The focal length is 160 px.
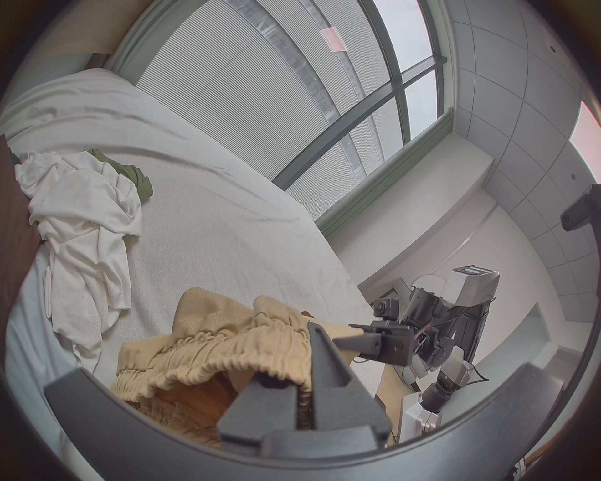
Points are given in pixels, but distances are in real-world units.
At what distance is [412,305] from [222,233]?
1.418 feet

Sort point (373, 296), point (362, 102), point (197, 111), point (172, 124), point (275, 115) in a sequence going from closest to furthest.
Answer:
point (172, 124) < point (197, 111) < point (275, 115) < point (362, 102) < point (373, 296)

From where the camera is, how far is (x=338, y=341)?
15.8cm

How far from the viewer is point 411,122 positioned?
4.812 ft

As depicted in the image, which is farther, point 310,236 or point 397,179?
point 397,179

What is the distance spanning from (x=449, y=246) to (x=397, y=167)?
4.915 ft

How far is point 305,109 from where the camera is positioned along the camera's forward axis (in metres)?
1.073

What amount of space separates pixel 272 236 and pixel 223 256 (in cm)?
27.2

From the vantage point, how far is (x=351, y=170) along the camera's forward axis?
165.5 centimetres

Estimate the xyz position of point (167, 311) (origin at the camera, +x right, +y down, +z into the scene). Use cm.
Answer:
(-18.4, 9.9, 17.5)

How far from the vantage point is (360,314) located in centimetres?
76.6

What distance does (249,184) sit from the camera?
77.6 centimetres

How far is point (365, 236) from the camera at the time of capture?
6.573 ft

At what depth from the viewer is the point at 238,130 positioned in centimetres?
98.1

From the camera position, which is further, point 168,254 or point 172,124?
point 172,124

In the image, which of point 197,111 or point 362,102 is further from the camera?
point 362,102

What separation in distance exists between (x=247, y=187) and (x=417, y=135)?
2.328 meters

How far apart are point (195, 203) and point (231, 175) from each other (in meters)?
0.371

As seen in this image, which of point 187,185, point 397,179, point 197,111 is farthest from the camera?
point 397,179

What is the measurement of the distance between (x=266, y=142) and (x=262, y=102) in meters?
0.310

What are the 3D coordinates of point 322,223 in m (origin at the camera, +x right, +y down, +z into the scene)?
(0.275, -0.202, 1.947)

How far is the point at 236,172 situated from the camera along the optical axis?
742 millimetres

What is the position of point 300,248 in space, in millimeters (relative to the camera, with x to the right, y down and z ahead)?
(5, 38, 754)
